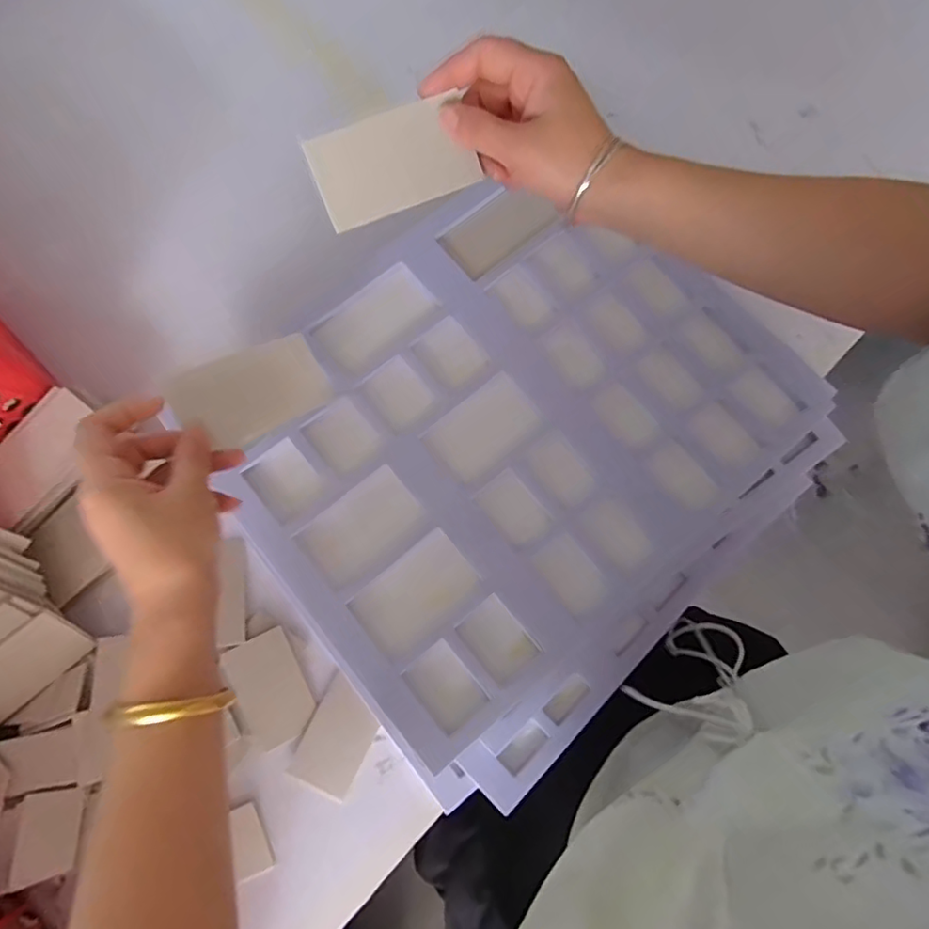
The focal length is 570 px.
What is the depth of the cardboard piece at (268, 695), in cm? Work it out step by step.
Edges: (247, 640), (291, 741)
Physical span ~ 9.2 cm
Span in pixels = sqrt((291 - 247)**2 + (741 - 640)**2) = 110 px
Depth = focal length * physical span / span in pixels = 570 * 9.2 / 110 = 47.7 cm
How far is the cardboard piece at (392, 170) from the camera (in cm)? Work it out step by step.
Edges: (302, 151), (463, 92)
Physical span ~ 10.4 cm
Span in pixels = sqrt((463 - 302)**2 + (151 - 92)**2) = 171 px
Depth = focal length * physical span / span in pixels = 570 * 10.4 / 171 = 34.7 cm
